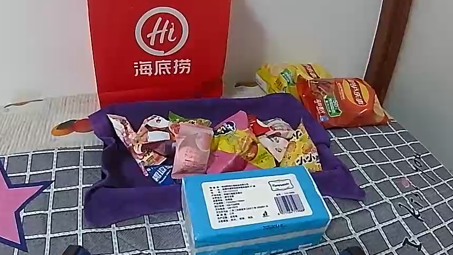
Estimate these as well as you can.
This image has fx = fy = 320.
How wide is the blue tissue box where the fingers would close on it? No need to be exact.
Roughly 4 inches.
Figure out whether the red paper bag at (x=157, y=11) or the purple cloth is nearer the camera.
The purple cloth is closest.
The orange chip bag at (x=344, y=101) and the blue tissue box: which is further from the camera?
The orange chip bag is deeper.
